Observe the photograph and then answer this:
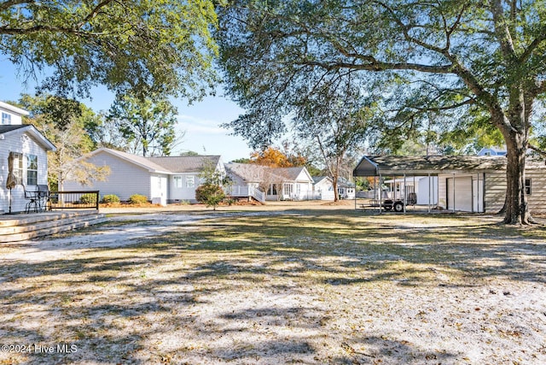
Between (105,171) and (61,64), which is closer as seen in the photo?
(61,64)

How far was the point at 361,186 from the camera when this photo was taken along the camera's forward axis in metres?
62.8

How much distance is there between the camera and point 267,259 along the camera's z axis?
6.74 m

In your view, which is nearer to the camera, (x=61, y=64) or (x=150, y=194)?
(x=61, y=64)

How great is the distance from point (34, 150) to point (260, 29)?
12.0 metres

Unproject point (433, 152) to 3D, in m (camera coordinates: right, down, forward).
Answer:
(30.58, -5.68, 67.62)

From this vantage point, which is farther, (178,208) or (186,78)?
(178,208)

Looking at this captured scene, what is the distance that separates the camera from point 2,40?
9766 mm

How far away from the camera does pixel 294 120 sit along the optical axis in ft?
44.4

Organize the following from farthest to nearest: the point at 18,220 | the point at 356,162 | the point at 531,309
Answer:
the point at 356,162
the point at 18,220
the point at 531,309

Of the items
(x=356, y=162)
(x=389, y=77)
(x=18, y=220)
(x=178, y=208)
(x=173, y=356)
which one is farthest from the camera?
(x=356, y=162)

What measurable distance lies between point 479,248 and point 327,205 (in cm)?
2471

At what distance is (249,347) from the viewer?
300cm

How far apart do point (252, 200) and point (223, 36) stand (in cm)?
2594

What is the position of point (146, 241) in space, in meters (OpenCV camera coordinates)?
(-3.24, 1.51, 9.11)

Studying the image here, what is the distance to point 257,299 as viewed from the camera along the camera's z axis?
4.28 metres

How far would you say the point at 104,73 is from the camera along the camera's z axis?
10734 millimetres

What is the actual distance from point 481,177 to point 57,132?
2765 cm

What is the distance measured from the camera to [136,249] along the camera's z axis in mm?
7895

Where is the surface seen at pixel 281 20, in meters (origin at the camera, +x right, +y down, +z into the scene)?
(0.25, -4.52, 9.97)

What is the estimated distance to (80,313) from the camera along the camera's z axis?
12.5 ft

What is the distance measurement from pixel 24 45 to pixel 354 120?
10674mm

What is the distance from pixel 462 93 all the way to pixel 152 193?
24627 mm
